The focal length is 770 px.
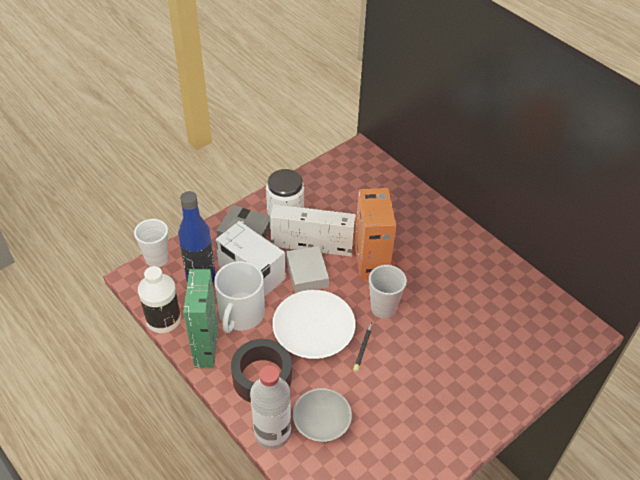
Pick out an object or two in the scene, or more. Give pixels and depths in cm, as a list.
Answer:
- bottle [195,237]: 141.7 cm
- jar [285,189]: 157.8 cm

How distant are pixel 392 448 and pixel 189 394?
1029 mm

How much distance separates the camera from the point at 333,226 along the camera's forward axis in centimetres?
152.8

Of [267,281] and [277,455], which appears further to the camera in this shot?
[267,281]

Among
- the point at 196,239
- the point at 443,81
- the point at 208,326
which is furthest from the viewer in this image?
the point at 443,81

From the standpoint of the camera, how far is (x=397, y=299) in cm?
144.1

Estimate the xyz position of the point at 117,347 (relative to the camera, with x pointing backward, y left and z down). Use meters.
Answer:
(-2.305, 0.610, 0.324)

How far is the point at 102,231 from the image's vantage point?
2.61 metres

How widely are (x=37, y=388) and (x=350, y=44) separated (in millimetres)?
1967

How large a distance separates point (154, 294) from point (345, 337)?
14.18 inches

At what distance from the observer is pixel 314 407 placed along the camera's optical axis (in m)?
1.35

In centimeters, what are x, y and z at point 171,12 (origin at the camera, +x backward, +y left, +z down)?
(-247.4, 48.0, -73.5)

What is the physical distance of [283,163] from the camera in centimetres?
284.9

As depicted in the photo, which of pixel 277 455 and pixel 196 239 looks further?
pixel 196 239

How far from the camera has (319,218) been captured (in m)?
1.53

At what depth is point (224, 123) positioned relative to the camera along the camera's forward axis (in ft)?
9.81

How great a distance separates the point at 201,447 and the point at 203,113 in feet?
4.07

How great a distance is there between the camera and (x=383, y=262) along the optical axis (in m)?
1.51
